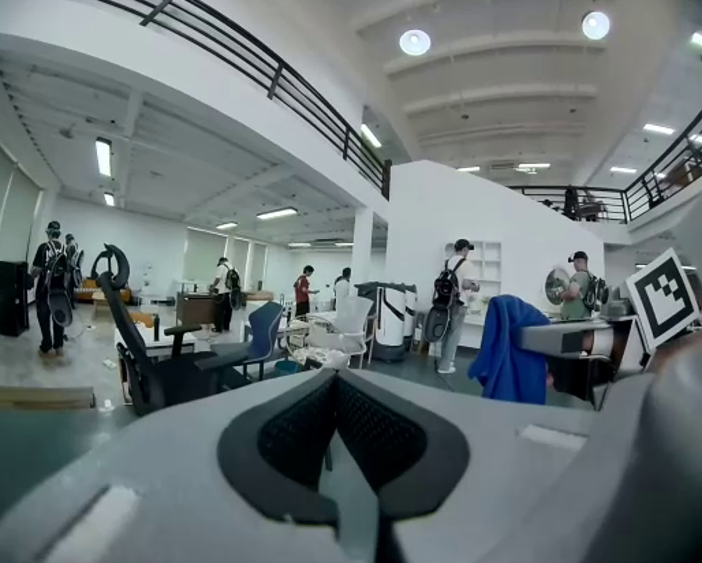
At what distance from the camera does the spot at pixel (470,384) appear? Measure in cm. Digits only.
216.9
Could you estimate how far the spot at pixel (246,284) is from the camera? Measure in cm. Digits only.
547.2
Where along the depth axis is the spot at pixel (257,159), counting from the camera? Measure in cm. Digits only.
232.4
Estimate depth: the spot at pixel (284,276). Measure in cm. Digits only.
600.1
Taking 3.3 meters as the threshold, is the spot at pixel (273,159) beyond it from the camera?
No
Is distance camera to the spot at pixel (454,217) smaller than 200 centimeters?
No
